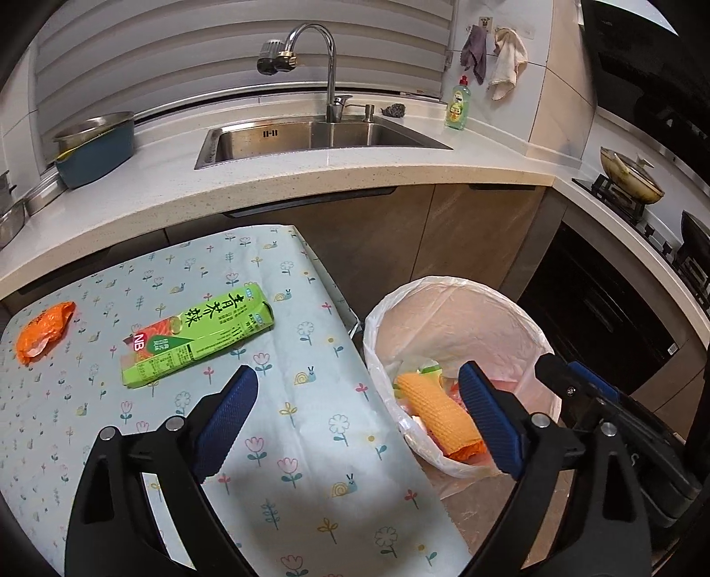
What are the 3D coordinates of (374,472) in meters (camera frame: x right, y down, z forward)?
(0.014, 0.135, 0.167)

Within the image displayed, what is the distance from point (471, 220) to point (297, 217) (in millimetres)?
449

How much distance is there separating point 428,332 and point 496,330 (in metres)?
0.104

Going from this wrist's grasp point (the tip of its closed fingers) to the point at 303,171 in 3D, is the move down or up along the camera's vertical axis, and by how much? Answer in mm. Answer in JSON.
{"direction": "up", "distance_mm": 209}

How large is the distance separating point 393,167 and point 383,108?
2.092ft

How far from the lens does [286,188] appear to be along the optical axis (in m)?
0.384

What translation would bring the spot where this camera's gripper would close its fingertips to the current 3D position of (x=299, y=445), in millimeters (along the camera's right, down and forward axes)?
(-42, 84, 47)

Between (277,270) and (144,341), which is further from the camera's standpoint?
(277,270)

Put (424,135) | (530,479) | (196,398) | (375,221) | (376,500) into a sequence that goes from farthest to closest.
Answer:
(424,135)
(375,221)
(196,398)
(376,500)
(530,479)

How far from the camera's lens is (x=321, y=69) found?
0.735 meters

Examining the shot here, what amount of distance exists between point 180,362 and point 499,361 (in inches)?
16.12

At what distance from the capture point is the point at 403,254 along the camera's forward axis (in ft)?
2.050

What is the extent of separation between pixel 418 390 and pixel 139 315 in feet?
1.202

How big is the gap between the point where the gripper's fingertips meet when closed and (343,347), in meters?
0.118

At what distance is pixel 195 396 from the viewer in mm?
194

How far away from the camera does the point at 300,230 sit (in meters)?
0.460

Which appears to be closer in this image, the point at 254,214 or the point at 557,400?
the point at 557,400

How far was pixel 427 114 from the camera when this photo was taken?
0.956 metres

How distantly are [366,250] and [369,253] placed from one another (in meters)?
0.012

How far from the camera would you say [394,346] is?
404 mm

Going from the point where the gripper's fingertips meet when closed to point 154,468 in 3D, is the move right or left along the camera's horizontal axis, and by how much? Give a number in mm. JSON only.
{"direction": "left", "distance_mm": 55}

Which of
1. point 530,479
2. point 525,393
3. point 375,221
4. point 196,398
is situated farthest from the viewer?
point 375,221

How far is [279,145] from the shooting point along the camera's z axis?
2.478 feet

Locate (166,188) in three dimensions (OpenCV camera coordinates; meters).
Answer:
(-0.303, -0.159, 0.339)

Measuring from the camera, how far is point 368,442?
184 mm

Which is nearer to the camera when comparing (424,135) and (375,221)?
(375,221)

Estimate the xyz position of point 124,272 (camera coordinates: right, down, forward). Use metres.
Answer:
(-0.340, -0.023, 0.295)
